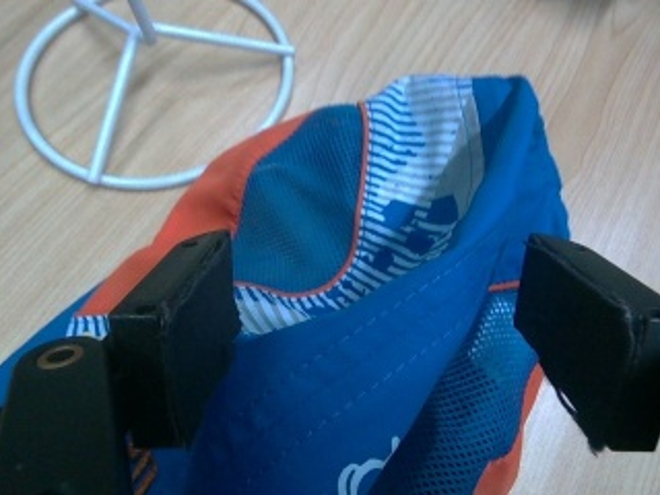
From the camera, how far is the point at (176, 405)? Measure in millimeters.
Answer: Close to 69 mm.
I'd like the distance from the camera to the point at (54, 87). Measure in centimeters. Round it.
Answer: That's 22 cm.
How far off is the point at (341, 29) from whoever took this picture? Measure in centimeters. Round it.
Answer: I'd say 24 cm.
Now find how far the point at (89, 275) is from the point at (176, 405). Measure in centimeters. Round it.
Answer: ~14 cm
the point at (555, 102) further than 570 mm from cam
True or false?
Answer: false
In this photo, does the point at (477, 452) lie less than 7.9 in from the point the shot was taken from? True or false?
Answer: true
